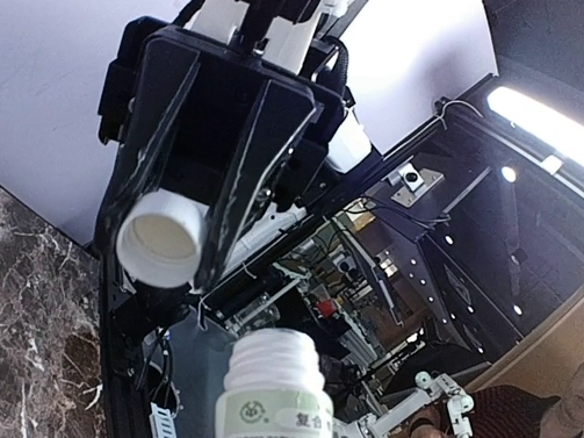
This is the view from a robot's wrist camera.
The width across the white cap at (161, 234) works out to 22 mm.
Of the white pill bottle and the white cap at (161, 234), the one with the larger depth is the white cap.
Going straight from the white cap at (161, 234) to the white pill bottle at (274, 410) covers 53 mm.
